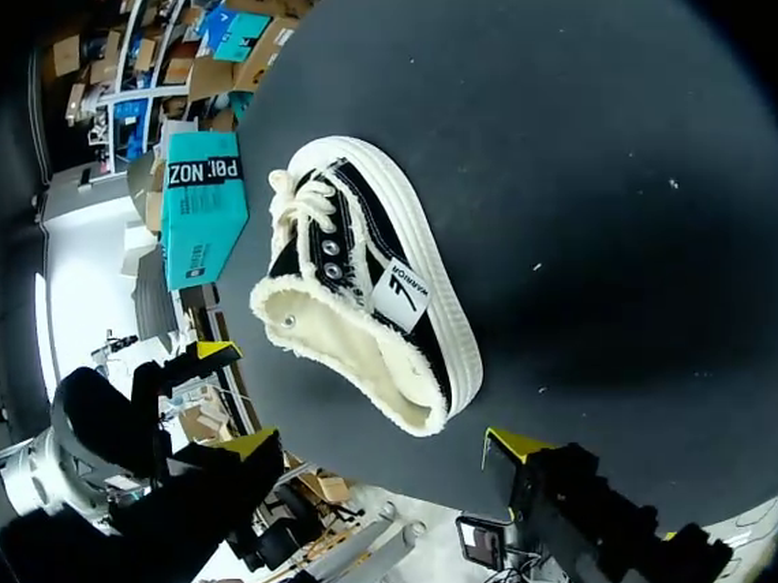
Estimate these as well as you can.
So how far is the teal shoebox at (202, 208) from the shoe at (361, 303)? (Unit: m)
roughly 0.403 metres
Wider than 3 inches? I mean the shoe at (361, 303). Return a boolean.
true
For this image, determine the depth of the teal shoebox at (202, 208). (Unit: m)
The teal shoebox at (202, 208) sits about 0.382 metres away.
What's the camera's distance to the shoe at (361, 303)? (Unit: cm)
Depth: 15.9 centimetres.
